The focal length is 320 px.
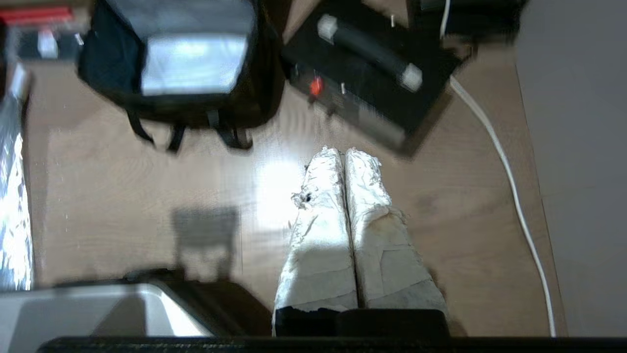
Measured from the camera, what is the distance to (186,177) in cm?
68.0

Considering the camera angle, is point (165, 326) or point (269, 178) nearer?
point (165, 326)

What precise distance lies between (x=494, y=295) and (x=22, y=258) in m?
0.973

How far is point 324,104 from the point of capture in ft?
2.121

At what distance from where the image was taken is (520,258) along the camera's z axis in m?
0.622

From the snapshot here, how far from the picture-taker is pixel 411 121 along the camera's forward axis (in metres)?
0.517

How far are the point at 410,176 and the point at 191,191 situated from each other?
462mm

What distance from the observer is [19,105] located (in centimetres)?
72.2

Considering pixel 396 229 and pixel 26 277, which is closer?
pixel 396 229

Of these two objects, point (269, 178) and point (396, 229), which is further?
point (269, 178)

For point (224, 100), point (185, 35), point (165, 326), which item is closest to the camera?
point (165, 326)

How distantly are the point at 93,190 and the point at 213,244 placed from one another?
29.8cm

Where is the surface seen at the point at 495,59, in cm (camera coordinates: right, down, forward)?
(39.1, -25.6, 67.5)

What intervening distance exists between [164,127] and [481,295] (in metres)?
0.751

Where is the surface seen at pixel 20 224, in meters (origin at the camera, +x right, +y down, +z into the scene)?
(-0.630, 0.098, 0.674)

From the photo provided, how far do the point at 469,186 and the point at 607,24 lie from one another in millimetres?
322

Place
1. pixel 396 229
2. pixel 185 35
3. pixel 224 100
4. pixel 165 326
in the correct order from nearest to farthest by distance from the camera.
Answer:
1. pixel 396 229
2. pixel 165 326
3. pixel 224 100
4. pixel 185 35

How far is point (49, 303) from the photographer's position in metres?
0.393

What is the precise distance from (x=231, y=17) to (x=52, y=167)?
522 millimetres

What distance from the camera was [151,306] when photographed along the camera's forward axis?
0.388 m

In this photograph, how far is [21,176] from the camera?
69.6 cm

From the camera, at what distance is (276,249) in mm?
645

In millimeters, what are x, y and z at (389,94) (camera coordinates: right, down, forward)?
(125, -141, 528)
